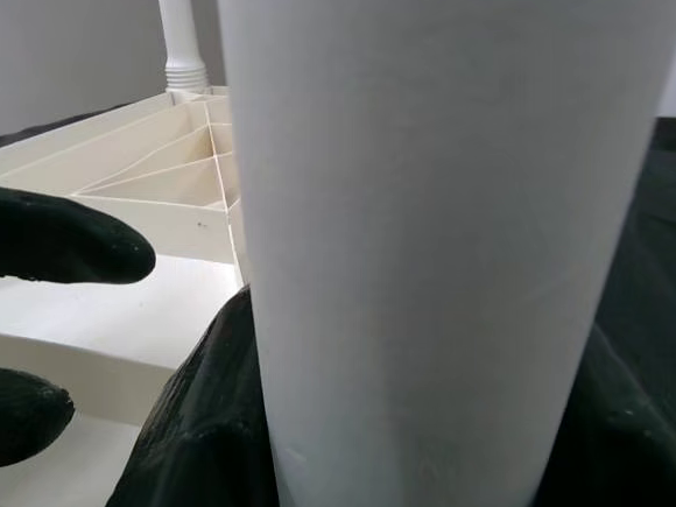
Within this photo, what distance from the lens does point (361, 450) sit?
5.3 cm

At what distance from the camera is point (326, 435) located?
2.12 inches

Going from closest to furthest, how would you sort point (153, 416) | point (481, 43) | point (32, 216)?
point (481, 43) < point (153, 416) < point (32, 216)

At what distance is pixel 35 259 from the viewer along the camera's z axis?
13.8cm

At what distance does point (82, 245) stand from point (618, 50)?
0.140 metres

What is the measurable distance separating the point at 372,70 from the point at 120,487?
54 millimetres

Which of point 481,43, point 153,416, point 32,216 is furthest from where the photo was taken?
point 32,216

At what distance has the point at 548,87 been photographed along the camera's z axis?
4.3cm

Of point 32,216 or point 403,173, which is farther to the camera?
point 32,216

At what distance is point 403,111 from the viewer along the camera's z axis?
0.044 m

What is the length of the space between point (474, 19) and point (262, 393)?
4.9cm

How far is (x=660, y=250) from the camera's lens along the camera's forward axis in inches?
12.33

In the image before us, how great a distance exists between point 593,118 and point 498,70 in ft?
0.038

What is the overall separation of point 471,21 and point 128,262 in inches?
5.17

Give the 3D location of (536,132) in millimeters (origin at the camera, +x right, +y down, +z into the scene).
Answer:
(19, -12, 45)

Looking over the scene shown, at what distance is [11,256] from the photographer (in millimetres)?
138

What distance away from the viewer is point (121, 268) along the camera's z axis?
14.4cm

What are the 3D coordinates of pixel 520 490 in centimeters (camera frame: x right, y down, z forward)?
(2.2, 2.9, 5.8)

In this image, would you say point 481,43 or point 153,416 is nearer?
point 481,43

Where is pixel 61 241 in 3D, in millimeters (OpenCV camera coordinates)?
(-80, -3, 136)

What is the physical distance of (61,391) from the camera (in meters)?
0.129
